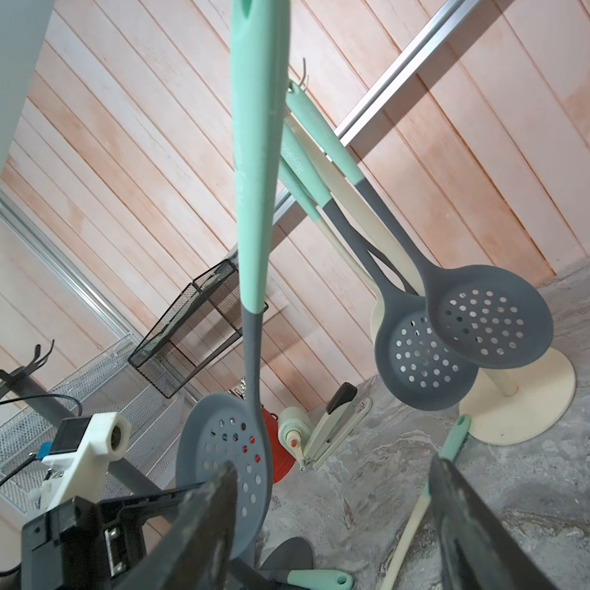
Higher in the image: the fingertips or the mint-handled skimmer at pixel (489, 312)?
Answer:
The mint-handled skimmer at pixel (489, 312)
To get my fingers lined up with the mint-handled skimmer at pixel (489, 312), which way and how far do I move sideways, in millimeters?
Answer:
Right: 138mm
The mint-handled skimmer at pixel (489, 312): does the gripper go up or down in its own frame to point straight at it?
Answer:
Down
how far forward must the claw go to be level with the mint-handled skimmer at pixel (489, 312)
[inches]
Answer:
7.9in
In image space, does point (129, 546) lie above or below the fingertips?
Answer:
Below
